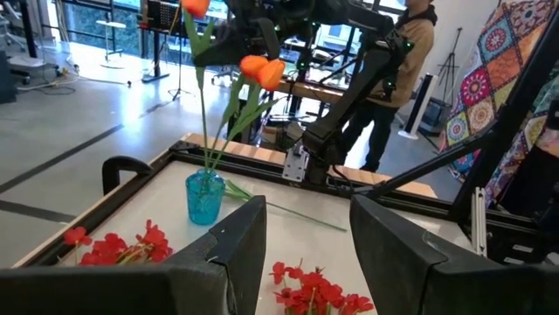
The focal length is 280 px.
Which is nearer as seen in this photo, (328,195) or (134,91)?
(328,195)

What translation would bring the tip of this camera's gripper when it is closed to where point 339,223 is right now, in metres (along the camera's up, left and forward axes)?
(-0.116, -0.112, 0.496)

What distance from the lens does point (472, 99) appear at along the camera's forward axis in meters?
3.18

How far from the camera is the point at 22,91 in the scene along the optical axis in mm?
3019

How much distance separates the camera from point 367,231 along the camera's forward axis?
0.291 ft

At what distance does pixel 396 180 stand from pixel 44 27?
16.991ft

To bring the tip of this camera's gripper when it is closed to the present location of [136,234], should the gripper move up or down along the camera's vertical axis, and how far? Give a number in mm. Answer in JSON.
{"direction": "down", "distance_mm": 105}

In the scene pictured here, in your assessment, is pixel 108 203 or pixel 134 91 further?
pixel 134 91

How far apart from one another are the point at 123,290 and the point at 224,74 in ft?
16.23

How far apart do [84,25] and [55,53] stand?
0.70m

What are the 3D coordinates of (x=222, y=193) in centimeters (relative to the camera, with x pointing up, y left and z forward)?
(-6.2, 11.1, 52.3)

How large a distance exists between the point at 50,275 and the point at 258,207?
62 mm

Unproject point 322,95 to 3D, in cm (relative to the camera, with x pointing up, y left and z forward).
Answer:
(43.2, -27.0, 190.0)

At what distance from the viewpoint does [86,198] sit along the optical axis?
5.774 ft

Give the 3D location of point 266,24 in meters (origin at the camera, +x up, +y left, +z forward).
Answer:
(0.180, 0.021, 0.374)

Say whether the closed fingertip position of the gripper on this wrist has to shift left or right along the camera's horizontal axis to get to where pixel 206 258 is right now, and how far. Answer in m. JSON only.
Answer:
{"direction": "left", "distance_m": 0.027}

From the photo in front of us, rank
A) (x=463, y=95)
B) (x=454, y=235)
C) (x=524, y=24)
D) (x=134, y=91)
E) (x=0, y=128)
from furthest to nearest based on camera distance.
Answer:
1. (x=134, y=91)
2. (x=463, y=95)
3. (x=524, y=24)
4. (x=0, y=128)
5. (x=454, y=235)

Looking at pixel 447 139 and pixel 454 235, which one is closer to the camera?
pixel 454 235

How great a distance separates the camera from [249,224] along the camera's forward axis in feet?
0.26

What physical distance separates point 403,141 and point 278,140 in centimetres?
239.6

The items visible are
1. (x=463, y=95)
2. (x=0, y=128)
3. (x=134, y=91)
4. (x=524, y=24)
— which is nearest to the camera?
(x=0, y=128)

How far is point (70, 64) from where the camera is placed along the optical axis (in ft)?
12.54

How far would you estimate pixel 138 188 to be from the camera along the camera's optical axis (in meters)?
0.58

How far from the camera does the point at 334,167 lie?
0.74 m

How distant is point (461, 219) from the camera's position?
0.69 m

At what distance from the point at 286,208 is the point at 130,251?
31.2 cm

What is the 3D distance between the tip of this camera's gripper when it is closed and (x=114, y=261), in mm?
381
